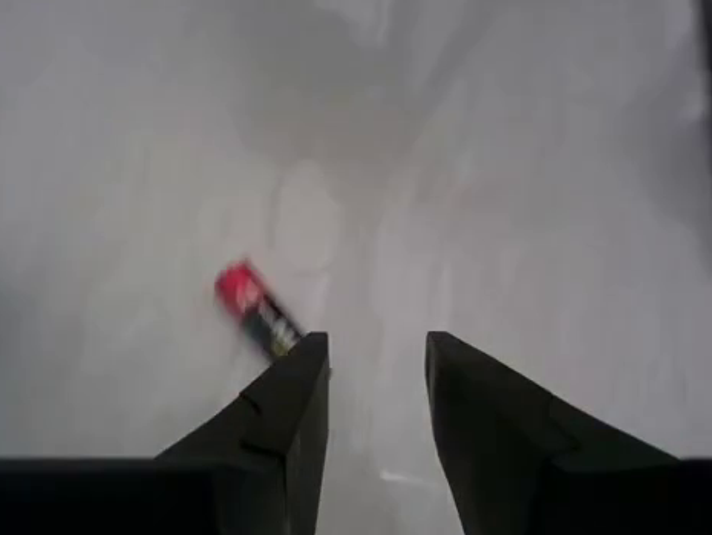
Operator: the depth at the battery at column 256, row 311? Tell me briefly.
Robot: About 6.6 inches from the camera.
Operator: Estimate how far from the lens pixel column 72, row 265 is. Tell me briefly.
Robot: It's 6.6 inches away.
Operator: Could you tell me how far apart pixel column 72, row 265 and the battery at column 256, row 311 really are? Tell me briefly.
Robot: About 2.6 inches, straight-line.
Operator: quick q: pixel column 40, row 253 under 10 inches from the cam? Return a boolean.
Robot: true
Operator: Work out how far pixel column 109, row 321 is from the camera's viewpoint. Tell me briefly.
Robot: 6.5 inches.
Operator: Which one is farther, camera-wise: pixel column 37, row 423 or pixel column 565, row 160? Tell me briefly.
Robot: Looks like pixel column 565, row 160.
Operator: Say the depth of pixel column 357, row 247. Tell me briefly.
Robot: About 7.9 inches.
